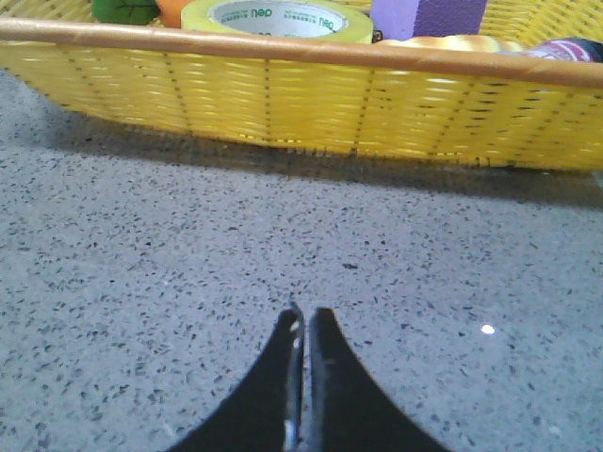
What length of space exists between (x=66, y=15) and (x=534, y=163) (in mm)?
299

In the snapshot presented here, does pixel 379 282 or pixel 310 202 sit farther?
pixel 310 202

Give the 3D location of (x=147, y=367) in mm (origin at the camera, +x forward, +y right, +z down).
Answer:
(151, -51, 49)

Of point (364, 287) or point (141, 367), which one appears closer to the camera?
point (141, 367)

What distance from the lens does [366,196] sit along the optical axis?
235mm

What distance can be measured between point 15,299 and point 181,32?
12.2 cm

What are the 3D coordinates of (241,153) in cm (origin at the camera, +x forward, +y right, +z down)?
(25.8, -3.6, -3.5)

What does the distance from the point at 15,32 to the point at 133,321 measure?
0.442ft

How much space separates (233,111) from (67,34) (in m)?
0.077

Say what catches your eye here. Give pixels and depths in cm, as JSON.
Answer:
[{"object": "yellow basket", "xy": [311, 104], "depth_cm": 21.7}, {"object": "tape", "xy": [279, 19], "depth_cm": 31.0}]

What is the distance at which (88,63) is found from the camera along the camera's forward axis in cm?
21.0

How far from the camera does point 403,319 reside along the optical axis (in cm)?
17.4

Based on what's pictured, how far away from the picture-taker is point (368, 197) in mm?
235

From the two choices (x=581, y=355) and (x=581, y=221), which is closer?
(x=581, y=355)

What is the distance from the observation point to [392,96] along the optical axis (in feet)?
0.678

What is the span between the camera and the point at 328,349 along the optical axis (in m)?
0.091

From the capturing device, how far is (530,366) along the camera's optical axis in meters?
0.162

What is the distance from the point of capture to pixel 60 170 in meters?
0.233
